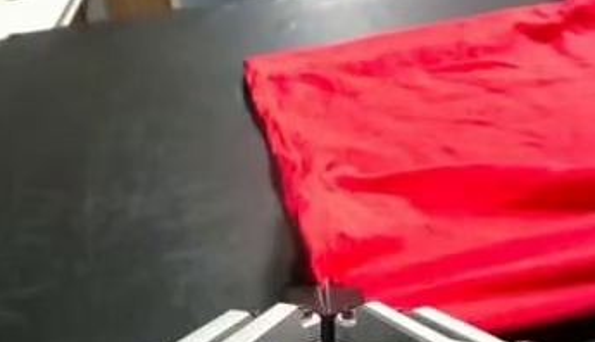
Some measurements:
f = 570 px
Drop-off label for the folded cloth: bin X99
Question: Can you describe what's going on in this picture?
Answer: A piece of bright red fabric, possibly a garment, is spread out with some wrinkles on a dark, flat surface. A gripper with metallic parts reaches in from the bottom edge, close to the fabric's corner. A little of the background shows at the top left.

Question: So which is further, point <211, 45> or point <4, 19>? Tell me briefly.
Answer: Point <4, 19> is farther.

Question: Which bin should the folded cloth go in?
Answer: The folded cloth should go in bin X99.

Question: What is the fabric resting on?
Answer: The fabric is lying on a dark, flat surface that looks like a tabletop.

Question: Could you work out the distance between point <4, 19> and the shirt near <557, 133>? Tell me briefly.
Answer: Roughly 63.8cm in a straight line.

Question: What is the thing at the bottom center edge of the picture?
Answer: It is a gripper with silvery and black parts.

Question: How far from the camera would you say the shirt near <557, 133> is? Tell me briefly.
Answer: 33.2cm, roughly.

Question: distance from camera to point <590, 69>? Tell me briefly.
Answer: Somewhere near 40.1cm.

